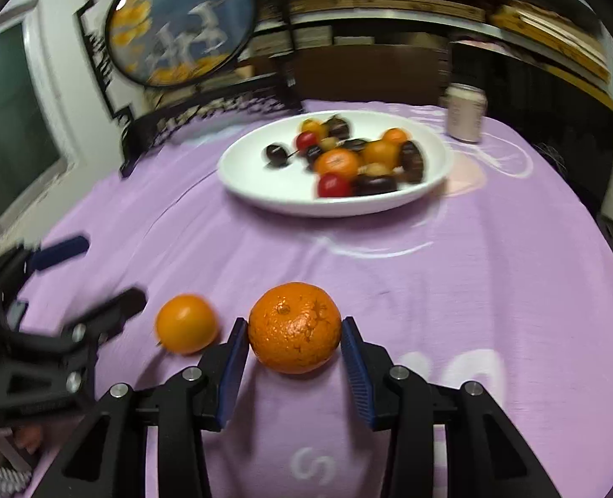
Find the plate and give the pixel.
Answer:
[259,186]

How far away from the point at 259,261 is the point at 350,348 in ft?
0.380

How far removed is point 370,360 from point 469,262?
0.130 meters

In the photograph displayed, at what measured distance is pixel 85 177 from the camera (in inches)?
35.53

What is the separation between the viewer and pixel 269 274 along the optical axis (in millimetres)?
184

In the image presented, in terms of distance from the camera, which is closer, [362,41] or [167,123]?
[167,123]

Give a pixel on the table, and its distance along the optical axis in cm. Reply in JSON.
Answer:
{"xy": [448, 287], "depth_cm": 15.4}

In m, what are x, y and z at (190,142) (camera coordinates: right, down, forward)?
(-0.243, -0.228, 0.473)

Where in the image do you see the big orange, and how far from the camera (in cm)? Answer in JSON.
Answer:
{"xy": [295, 327], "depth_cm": 10.5}

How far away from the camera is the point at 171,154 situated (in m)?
0.435

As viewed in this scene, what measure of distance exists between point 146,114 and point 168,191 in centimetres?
26.3

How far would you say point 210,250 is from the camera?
0.690ft

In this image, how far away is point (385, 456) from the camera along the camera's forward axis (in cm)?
9.0

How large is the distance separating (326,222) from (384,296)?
0.086m

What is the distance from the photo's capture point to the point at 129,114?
1.280 feet

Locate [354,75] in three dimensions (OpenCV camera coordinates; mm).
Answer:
(208, -736, 900)

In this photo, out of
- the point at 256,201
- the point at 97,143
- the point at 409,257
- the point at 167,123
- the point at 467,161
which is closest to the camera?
the point at 409,257

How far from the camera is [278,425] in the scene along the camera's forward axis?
0.109 metres

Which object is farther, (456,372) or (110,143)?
(110,143)

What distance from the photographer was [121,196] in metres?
0.346
